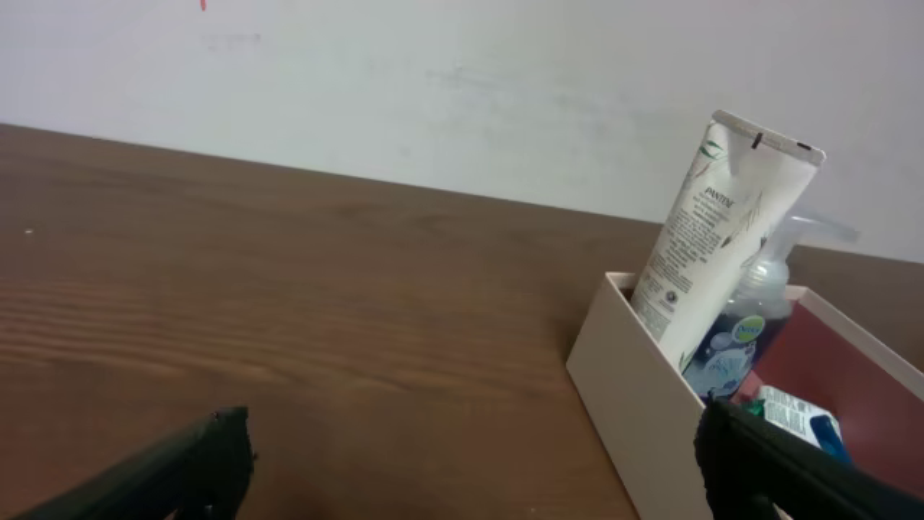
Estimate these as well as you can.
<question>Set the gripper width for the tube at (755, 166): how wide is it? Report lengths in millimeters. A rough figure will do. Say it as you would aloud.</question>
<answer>fifty-four millimetres</answer>
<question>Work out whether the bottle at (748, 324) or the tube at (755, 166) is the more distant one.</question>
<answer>the bottle</answer>
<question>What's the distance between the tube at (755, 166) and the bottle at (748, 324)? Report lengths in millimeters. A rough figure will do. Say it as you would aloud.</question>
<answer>one hundred twenty-two millimetres</answer>
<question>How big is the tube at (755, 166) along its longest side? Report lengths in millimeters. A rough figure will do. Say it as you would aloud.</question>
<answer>one hundred twenty-seven millimetres</answer>
